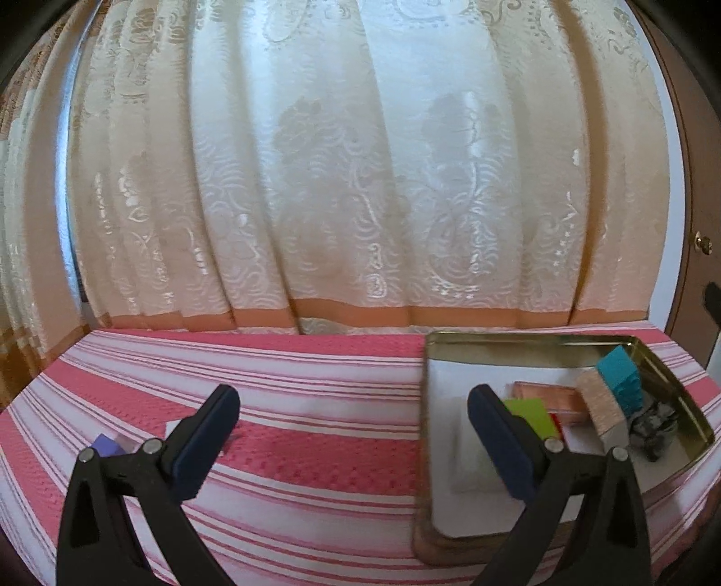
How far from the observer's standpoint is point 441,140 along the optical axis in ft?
0.83

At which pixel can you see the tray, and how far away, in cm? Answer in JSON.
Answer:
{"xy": [531, 341], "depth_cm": 24.1}

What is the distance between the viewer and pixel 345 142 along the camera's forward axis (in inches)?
9.90

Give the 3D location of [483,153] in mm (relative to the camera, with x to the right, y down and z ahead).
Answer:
(144, -171, 244)

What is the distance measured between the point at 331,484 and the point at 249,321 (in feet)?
0.85

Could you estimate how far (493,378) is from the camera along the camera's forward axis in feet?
0.80

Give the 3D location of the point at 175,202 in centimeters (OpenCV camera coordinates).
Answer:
(-22.7, -13.6, 28.2)

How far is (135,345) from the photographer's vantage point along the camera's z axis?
34.6 centimetres

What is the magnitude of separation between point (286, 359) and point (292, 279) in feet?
0.37

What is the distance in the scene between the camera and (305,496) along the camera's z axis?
0.16 metres

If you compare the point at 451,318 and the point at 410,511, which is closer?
the point at 410,511

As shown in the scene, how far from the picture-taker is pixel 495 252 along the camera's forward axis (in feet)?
0.98

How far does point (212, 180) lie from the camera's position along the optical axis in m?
0.26

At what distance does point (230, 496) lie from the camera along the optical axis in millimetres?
150

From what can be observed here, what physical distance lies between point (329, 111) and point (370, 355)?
0.28 metres

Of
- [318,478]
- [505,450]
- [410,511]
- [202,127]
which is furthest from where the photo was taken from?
[202,127]

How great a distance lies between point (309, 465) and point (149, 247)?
381mm

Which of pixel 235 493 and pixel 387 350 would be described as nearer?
pixel 235 493
